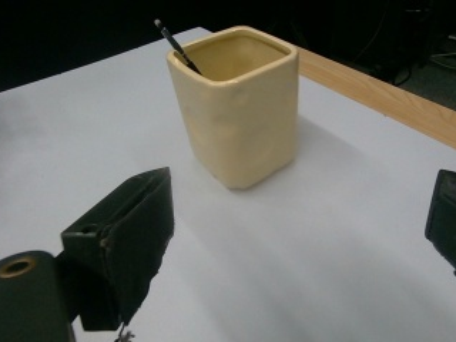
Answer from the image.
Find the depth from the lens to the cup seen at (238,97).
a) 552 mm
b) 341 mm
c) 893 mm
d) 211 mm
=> d
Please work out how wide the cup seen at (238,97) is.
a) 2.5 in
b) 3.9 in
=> b
